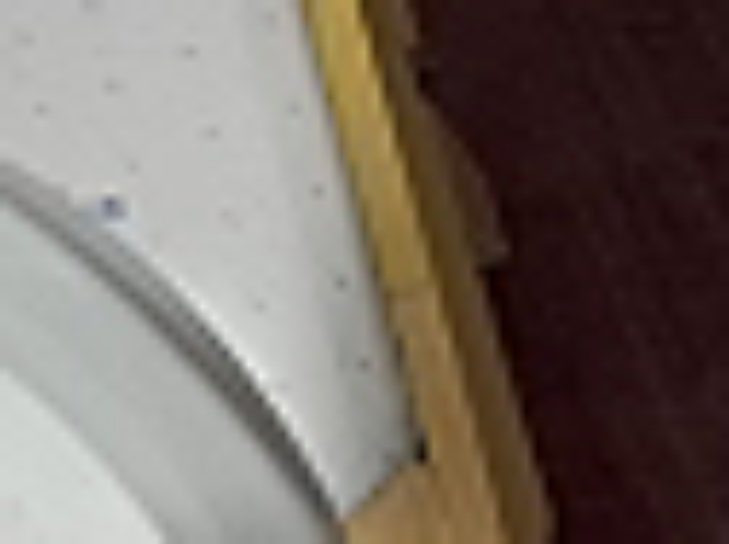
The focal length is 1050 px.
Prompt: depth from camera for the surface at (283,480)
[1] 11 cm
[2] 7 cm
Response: 1

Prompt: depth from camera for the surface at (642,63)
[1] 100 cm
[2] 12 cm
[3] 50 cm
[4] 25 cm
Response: 1

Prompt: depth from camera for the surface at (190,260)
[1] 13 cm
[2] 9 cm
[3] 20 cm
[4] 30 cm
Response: 4

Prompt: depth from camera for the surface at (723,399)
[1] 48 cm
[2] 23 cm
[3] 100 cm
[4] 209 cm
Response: 3

